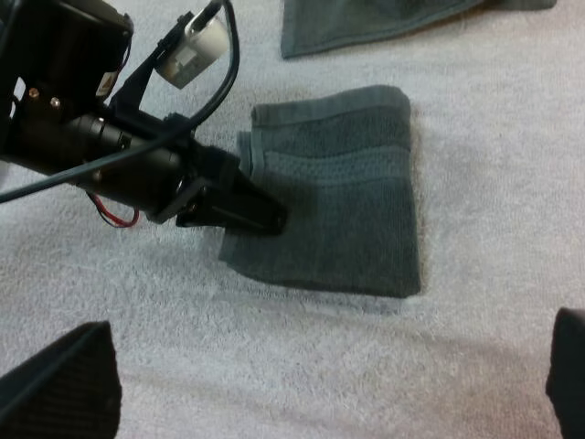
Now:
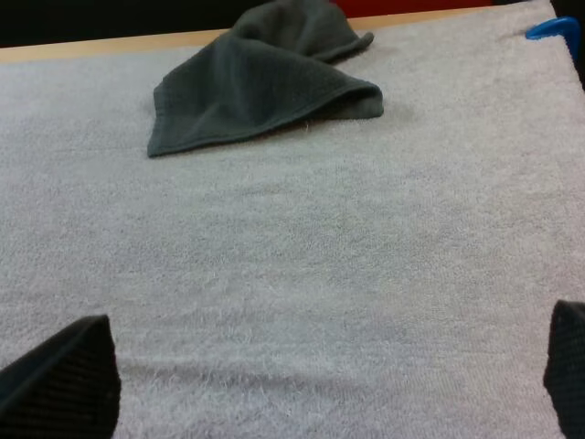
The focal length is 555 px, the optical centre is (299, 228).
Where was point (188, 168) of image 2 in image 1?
[327, 76]
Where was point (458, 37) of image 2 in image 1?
out of view
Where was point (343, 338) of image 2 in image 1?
[505, 301]
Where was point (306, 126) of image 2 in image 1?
[461, 20]
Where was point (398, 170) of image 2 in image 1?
[573, 91]
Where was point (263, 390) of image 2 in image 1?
[426, 348]
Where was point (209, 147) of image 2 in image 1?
[348, 47]
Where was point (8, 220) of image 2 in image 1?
hidden
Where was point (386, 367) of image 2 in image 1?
[549, 337]
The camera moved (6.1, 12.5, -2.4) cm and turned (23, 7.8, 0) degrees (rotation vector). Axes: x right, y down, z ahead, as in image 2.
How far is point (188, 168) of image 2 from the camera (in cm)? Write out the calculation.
Same point in image 1: (327, 76)
Lens distortion: small
Corrected for the turn = (327, 76) rotated by (-23, -7.8, 0) degrees = (251, 303)
Parallax in y = 303 - 168 = 135 px
Pixels from centre = 303 - 228 = 75 px
Depth = (focal length · move down - pixels from centre · move ahead) / parallax = (555 · 12.5 - 75 · (-2.4)) / 135 = (6937.5 - (-180)) / 135 = 7117.5 / 135 = 52.7 cm
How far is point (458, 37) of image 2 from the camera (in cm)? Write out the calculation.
Same point in image 1: out of view, so can't triangulate
Depth by eye ≈ 61.2 cm
